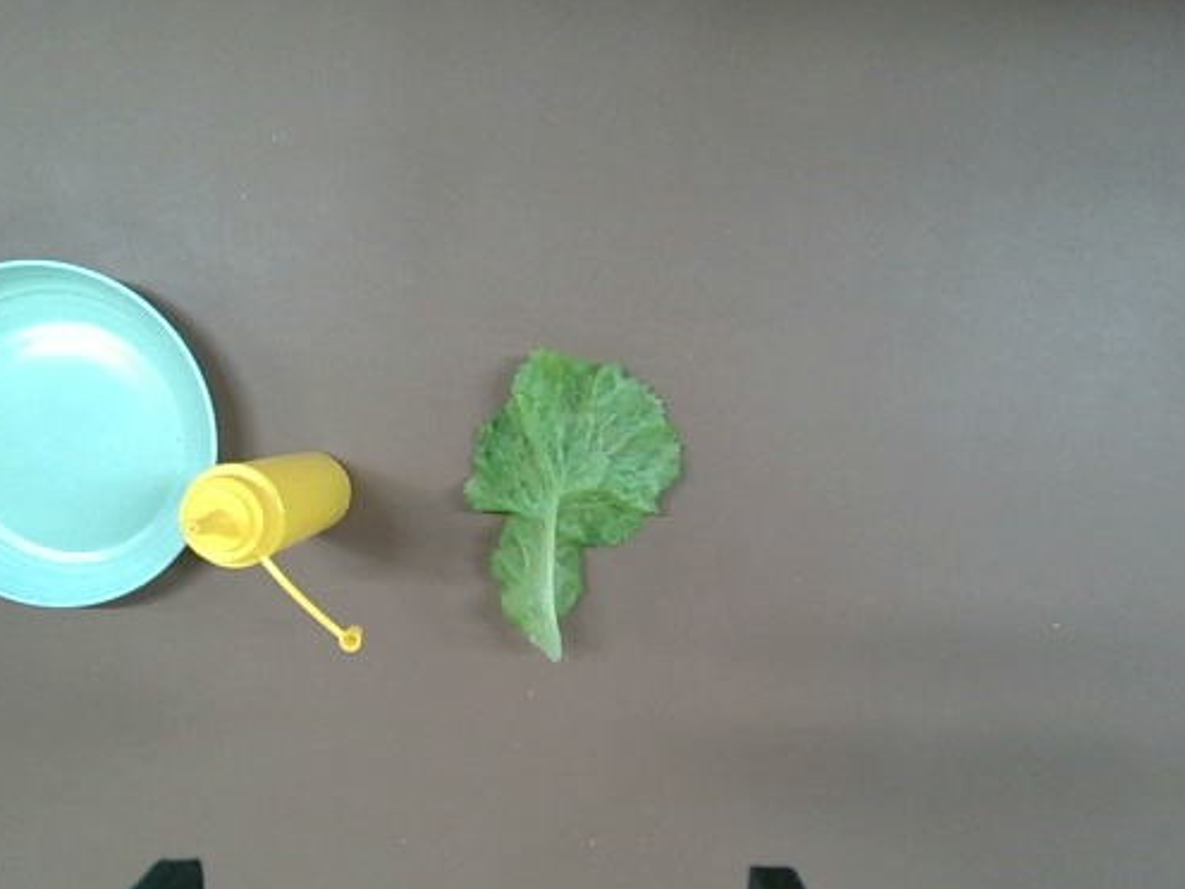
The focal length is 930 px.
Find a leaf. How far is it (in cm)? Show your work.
Position in the image: (579, 457)
Endpoints: (496, 576), (630, 379)
Size in the image = √((630 − 496)² + (576 − 379)²) = 238 px
Real size ≈ 13.7 cm
Distance = focal length × real size / size in the image = 930 × 13.7 / 238 = 53.5 cm
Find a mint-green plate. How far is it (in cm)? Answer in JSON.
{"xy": [44, 405], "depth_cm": 54.2}
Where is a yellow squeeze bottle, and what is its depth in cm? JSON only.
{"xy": [244, 512], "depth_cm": 40.3}
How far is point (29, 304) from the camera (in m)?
0.529
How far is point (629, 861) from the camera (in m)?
0.586
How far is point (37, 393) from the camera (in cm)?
54.1
